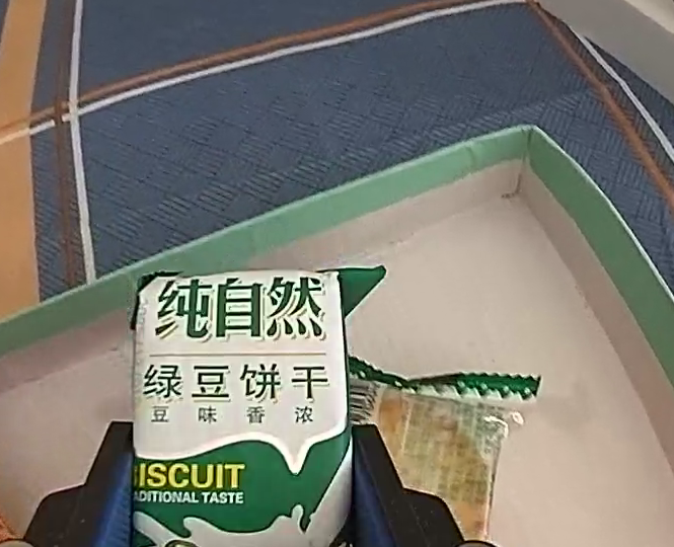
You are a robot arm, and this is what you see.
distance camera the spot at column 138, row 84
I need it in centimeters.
23.0 centimeters
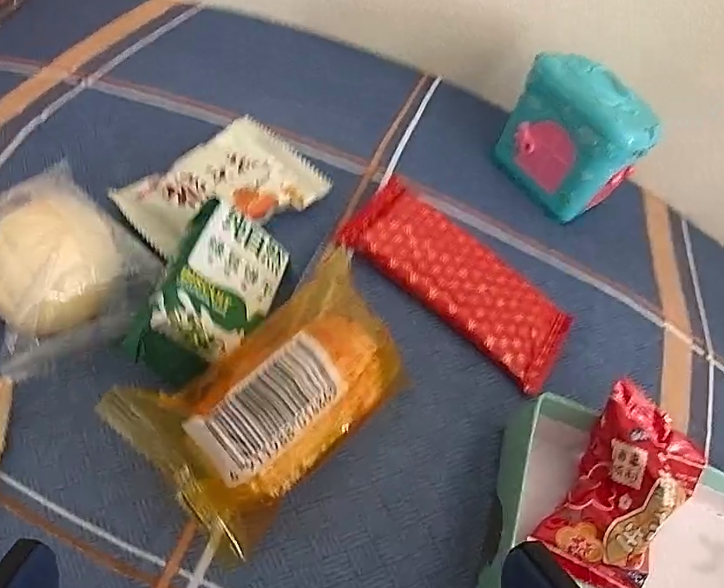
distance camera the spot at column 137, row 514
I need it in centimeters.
16.4 centimeters
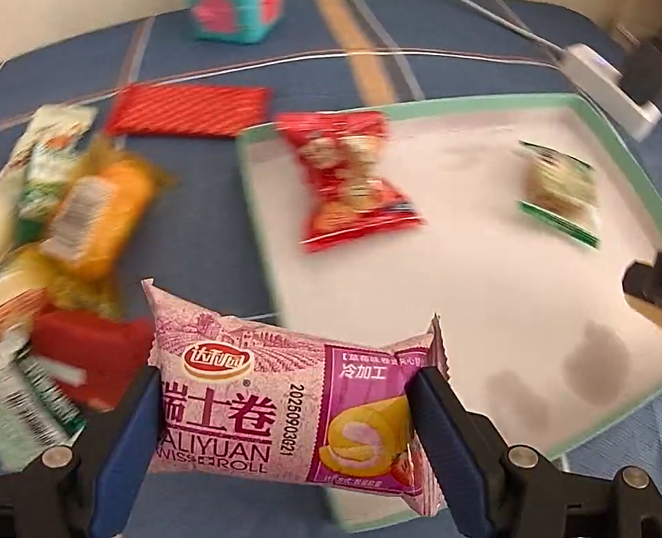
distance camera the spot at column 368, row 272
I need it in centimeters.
23.9 centimeters
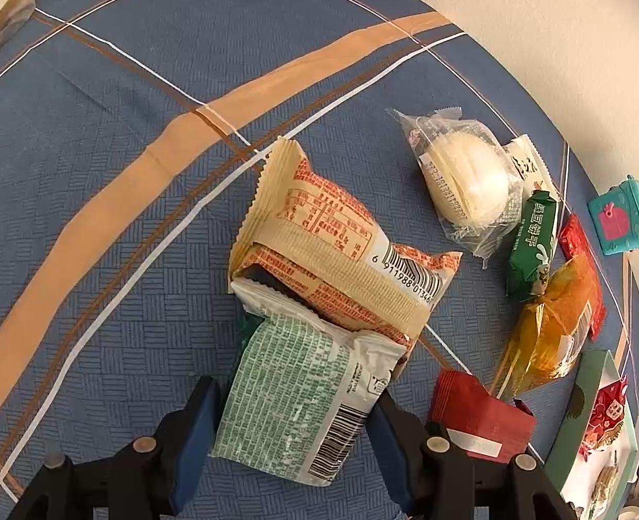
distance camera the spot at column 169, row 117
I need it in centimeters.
14.4 centimeters
